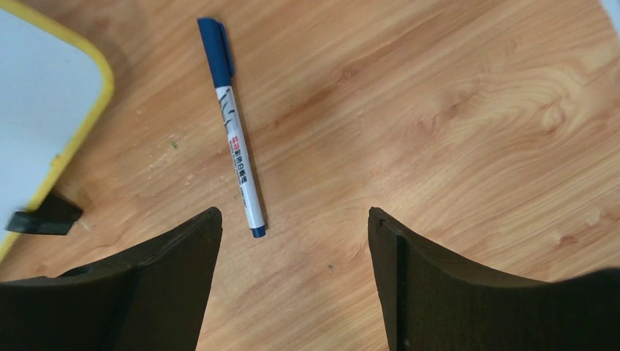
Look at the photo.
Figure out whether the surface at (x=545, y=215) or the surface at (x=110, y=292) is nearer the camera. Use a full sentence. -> Of the surface at (x=545, y=215) and the surface at (x=110, y=292), the one nearer the lens is the surface at (x=110, y=292).
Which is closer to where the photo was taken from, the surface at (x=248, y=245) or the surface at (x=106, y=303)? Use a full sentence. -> Comparing the surface at (x=248, y=245) with the surface at (x=106, y=303), the nearer to the camera is the surface at (x=106, y=303).
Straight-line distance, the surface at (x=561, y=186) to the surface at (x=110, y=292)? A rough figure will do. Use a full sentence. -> The straight-line distance between the surface at (x=561, y=186) and the surface at (x=110, y=292) is 25 cm.
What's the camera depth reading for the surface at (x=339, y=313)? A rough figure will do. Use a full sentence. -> The surface at (x=339, y=313) lies at roughly 23 cm from the camera.
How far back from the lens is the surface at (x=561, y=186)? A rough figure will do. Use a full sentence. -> The surface at (x=561, y=186) is at a depth of 20 cm.
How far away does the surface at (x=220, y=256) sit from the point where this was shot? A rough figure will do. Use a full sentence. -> The camera is separated from the surface at (x=220, y=256) by 22 cm.
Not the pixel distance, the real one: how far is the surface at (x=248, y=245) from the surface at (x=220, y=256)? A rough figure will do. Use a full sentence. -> The segment joining the surface at (x=248, y=245) and the surface at (x=220, y=256) has a length of 2 cm.
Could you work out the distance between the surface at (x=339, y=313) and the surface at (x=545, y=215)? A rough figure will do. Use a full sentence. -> The 3D distance between the surface at (x=339, y=313) and the surface at (x=545, y=215) comes to 15 cm.
